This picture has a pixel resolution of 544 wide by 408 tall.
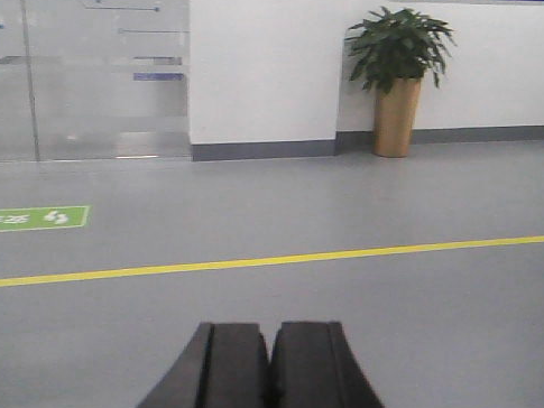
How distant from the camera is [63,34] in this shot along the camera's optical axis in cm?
304.8

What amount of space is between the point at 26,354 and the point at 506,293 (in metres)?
1.598

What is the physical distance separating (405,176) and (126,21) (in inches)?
71.14

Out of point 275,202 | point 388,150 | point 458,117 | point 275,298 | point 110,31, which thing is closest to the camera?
point 275,298

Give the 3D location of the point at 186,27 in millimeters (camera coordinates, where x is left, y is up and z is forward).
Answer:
(485, 1007, 3181)

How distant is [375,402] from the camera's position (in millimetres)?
107

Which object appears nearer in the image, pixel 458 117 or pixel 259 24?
pixel 259 24

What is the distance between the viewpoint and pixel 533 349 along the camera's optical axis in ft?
5.619

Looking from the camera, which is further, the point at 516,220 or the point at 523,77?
the point at 523,77

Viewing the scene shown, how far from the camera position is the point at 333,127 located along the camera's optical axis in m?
3.564

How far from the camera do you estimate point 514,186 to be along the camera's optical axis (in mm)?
3154

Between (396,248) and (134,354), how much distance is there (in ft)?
3.959

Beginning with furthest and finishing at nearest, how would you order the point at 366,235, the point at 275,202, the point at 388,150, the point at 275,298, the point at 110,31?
the point at 388,150 > the point at 110,31 > the point at 275,202 > the point at 366,235 > the point at 275,298

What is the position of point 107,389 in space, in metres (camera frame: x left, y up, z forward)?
(0.426, -0.481, 1.450)

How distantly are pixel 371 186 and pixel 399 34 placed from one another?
93.5 cm

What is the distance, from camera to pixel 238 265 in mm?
2139

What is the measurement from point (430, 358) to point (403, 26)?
222.5 centimetres

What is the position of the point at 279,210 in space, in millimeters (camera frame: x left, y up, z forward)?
(-39, -30, 2702)

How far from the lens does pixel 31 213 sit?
2543 mm

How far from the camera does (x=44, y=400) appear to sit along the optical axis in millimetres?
1403

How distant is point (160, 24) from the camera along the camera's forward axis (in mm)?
3140

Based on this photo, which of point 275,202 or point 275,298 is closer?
point 275,298

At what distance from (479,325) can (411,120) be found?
2.014 m
